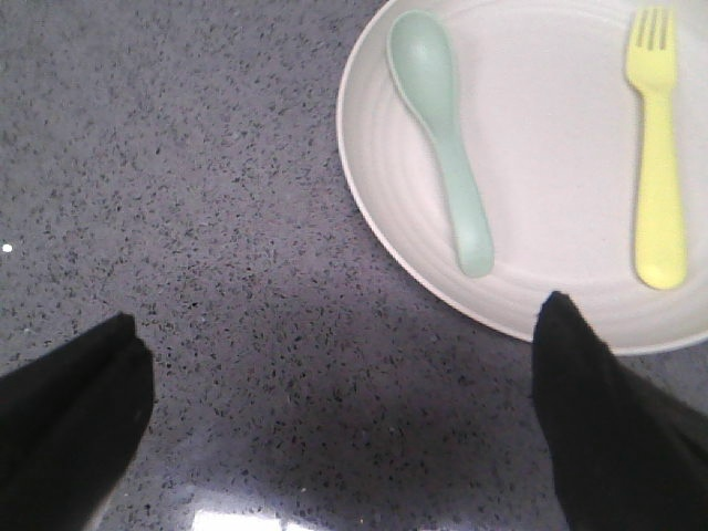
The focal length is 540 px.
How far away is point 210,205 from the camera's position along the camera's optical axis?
288 mm

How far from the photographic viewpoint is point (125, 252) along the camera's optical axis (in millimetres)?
280

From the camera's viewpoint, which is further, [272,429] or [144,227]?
[144,227]

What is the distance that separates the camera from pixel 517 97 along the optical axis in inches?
11.92

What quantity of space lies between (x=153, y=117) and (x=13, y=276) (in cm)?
11.1

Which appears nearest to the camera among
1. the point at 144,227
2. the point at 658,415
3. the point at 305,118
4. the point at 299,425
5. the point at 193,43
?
the point at 658,415

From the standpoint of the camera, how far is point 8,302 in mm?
273

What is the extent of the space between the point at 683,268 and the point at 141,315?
25.7cm

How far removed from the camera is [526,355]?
9.80 inches

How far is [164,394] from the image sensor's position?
0.824 ft

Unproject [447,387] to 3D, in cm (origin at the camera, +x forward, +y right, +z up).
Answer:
(24.6, 4.2, -6.6)

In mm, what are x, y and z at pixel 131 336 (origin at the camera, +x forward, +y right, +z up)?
(89, -37, -16)

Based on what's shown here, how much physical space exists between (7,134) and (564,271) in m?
0.314

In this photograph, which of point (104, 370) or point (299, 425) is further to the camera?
point (299, 425)

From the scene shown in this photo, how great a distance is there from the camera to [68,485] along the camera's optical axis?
0.073 metres

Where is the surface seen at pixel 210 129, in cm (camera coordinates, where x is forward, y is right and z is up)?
(30.7, -8.1, 6.3)

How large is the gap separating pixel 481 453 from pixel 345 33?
0.799ft

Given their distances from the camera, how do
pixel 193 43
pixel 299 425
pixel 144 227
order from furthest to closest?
pixel 193 43, pixel 144 227, pixel 299 425

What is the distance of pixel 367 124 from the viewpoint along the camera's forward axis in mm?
286

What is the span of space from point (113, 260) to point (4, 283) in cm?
5.5

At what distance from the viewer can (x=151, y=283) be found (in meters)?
0.273

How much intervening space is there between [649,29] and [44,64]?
35.4 centimetres

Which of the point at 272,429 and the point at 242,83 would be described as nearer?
the point at 272,429
